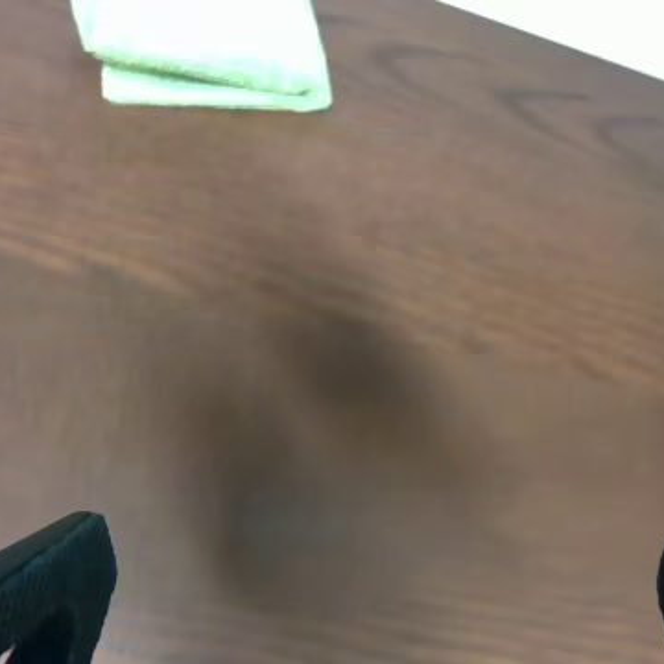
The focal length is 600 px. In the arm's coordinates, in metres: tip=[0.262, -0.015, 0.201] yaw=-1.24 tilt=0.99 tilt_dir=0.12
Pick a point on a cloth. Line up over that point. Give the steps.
Cloth: pixel (225, 54)
Spot straight below the gripper: (233, 618)
Error right in the image: about -0.051 m
Error up in the image: about 0.318 m
Image right, in the arm's axes = (cos(yaw), sin(yaw)) = (cos(-1.24), sin(-1.24)) = (0.325, -0.946)
Image up, in the arm's axes = (-sin(yaw), cos(yaw)) = (0.946, 0.325)
Move = error right * image right + error up * image up = -0.051 * (0.325, -0.946) + 0.318 * (0.946, 0.325) = (0.284, 0.152) m
Target = tip + move = (0.262, -0.015) + (0.284, 0.152) = (0.546, 0.137) m
Distance to move = sqrt(0.284^2 + 0.152^2) = 0.322 m
Lined up before moving (within 0.02 m)? 0.322 >= 0.02, so no
